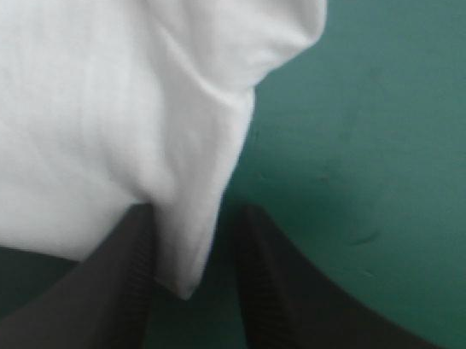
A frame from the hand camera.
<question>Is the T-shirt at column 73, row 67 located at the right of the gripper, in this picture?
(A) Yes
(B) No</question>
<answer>B</answer>
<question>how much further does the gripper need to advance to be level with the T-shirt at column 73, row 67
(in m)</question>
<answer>0.005 metres.</answer>
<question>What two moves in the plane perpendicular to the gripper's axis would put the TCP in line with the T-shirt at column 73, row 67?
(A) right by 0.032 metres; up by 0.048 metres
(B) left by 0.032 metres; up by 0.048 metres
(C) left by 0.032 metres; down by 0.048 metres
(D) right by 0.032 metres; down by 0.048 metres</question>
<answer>B</answer>
